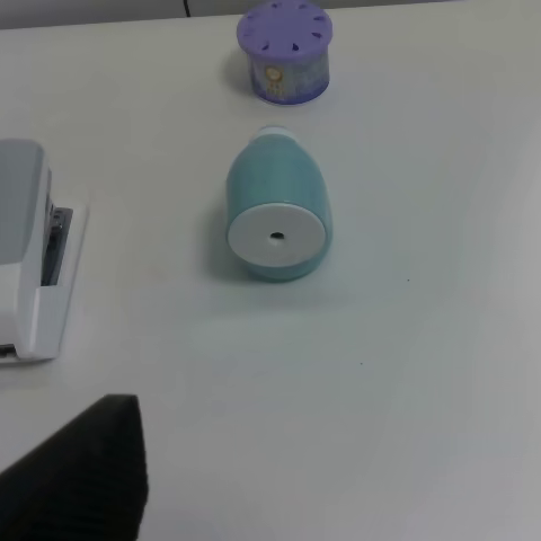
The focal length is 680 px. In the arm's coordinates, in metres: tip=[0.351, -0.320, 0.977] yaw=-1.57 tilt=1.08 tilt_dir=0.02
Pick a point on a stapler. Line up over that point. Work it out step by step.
Stapler: pixel (24, 259)
Going straight down, the gripper lands: below the image
Error right in the image ≈ -0.202 m
Error up in the image ≈ 0.206 m
Image right, in the arm's axes = (cos(yaw), sin(yaw)) = (cos(-1.57), sin(-1.57)) = (0.001, -1.000)
Image up, in the arm's axes = (-sin(yaw), cos(yaw)) = (1.000, 0.001)
Move = error right * image right + error up * image up = -0.202 * (0.001, -1.000) + 0.206 * (1.000, 0.001) = (0.206, 0.202) m
Goal = tip + move = (0.351, -0.320) + (0.206, 0.202) = (0.557, -0.118) m
Length of the move = sqrt(0.206^2 + 0.202^2) = 0.289 m
Lined up to begin with (within 0.02 m)? 0.289 >= 0.02, so no
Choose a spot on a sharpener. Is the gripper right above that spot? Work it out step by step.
Sharpener: pixel (278, 215)
Going straight down, the gripper lands: below the image
Error right in the image ≈ -0.055 m
Error up in the image ≈ 0.223 m
Image right, in the arm's axes = (cos(yaw), sin(yaw)) = (cos(-1.57), sin(-1.57)) = (0.001, -1.000)
Image up, in the arm's axes = (-sin(yaw), cos(yaw)) = (1.000, 0.001)
Move = error right * image right + error up * image up = -0.055 * (0.001, -1.000) + 0.223 * (1.000, 0.001) = (0.223, 0.055) m
Goal = tip + move = (0.351, -0.320) + (0.223, 0.055) = (0.574, -0.265) m
Length of the move = sqrt(0.223^2 + 0.055^2) = 0.230 m
Lined up (within 0.02 m)? 0.230 >= 0.02, so no
